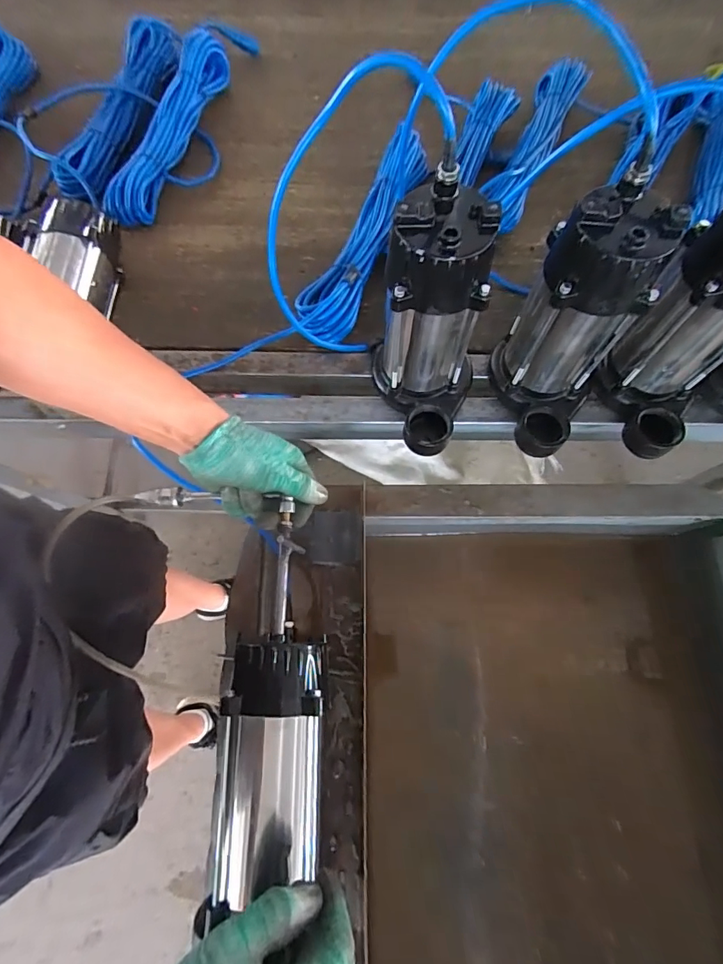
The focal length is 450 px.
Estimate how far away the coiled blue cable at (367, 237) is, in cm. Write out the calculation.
Opposite edges: (417, 132), (314, 336)
Physical span ~ 31.3 cm
Span in pixels = sqrt((417 - 314)**2 + (336 - 132)**2) = 229 px
Distance = focal length * physical span / span in pixels = 450 * 31.3 / 229 = 61.5 cm
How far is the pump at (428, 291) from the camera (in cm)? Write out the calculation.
Opposite edges: (456, 165), (414, 453)
Physical span ~ 30.2 cm
Span in pixels = sqrt((456 - 414)**2 + (453 - 165)**2) = 291 px
Distance = focal length * physical span / span in pixels = 450 * 30.2 / 291 = 46.7 cm
